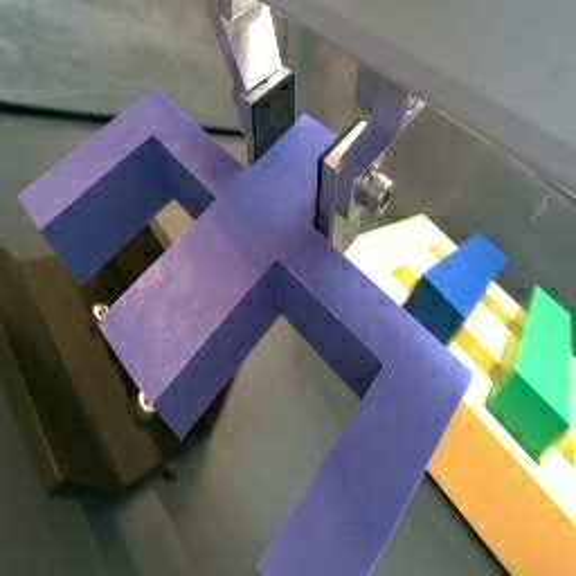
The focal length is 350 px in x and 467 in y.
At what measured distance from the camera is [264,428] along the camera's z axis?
21.2 cm

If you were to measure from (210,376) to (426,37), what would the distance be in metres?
0.092

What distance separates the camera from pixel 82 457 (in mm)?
136

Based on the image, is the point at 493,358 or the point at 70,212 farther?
the point at 493,358

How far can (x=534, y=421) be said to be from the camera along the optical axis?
21.5cm

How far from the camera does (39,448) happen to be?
0.392 ft

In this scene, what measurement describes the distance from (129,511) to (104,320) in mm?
81

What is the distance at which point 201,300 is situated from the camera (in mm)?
112

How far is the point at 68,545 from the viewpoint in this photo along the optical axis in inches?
5.43

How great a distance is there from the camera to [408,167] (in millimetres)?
519

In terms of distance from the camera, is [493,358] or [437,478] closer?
[437,478]

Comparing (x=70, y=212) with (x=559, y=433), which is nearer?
(x=70, y=212)

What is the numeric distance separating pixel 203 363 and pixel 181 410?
0.014 metres

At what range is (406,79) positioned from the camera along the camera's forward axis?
0.231ft

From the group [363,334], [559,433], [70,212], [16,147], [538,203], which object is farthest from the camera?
[538,203]

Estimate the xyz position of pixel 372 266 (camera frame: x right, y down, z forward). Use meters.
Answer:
(0.073, -0.013, 0.283)

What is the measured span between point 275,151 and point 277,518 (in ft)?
0.453

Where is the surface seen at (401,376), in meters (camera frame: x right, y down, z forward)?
(0.034, 0.019, 0.100)

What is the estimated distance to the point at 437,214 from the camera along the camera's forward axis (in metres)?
0.500

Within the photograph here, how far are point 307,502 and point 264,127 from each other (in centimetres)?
10.0

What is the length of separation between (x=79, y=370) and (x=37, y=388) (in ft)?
0.134

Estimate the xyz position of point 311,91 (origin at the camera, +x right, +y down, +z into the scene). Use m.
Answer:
(0.052, -0.254, 0.603)

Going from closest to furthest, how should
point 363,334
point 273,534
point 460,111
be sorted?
point 460,111, point 363,334, point 273,534
